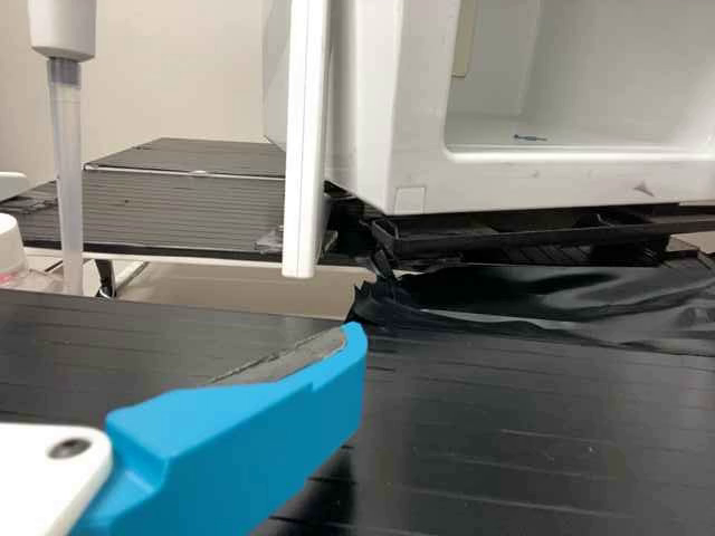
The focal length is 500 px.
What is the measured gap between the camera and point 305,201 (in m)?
0.268

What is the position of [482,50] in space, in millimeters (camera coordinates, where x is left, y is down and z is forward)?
(-135, -235, 550)

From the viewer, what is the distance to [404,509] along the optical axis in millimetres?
150

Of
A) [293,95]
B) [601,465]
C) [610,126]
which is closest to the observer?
[601,465]

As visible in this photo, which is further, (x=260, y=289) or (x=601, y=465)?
(x=260, y=289)

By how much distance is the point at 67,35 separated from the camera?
0.257 metres

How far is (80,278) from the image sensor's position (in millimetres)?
300

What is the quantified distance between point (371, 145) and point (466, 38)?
357 millimetres

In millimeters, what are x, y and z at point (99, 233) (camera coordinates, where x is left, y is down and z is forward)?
(186, -24, 366)

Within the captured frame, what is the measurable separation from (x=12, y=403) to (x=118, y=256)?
0.175m

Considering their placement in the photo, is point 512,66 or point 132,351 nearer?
point 132,351

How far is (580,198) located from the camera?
0.279 meters

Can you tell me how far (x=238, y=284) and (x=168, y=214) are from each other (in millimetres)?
135

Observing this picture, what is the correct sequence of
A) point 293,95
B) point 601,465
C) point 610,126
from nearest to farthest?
point 601,465
point 293,95
point 610,126

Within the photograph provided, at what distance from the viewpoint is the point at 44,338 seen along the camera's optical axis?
0.225m

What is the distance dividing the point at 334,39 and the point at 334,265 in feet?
0.421

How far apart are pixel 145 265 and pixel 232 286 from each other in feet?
0.215

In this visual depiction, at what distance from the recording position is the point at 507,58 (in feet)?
1.819

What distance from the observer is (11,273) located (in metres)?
0.285

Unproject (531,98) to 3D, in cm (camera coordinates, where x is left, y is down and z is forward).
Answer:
(-19.2, -18.6, 55.9)

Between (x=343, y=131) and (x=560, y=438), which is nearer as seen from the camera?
(x=560, y=438)

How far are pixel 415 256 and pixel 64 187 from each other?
0.650 ft

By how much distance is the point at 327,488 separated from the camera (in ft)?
0.509
